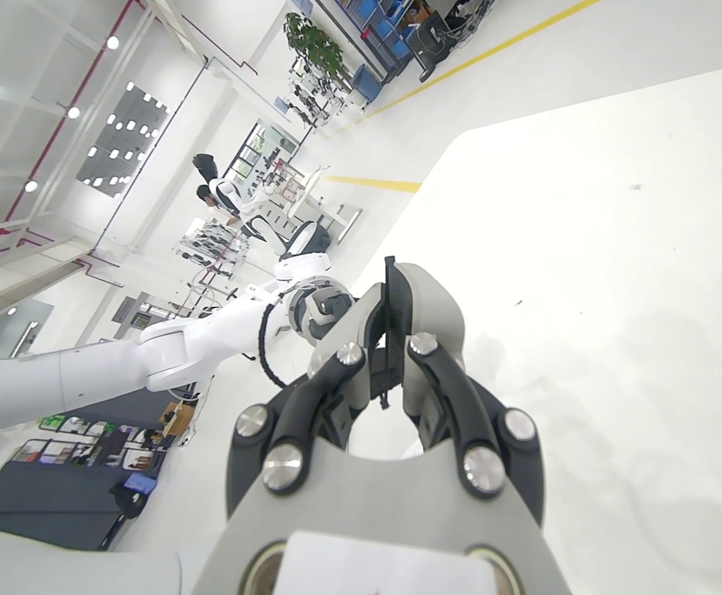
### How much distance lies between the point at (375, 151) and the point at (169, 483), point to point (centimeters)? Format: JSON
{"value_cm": 490.5}

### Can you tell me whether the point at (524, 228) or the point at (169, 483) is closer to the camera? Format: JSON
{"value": "point at (524, 228)"}

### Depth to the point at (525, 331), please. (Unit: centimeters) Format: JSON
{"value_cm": 34.5}

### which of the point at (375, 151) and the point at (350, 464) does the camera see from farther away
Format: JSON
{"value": "point at (375, 151)"}

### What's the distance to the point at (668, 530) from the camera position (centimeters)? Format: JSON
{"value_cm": 19.5}

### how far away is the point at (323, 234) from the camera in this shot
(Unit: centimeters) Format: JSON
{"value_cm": 307.6}

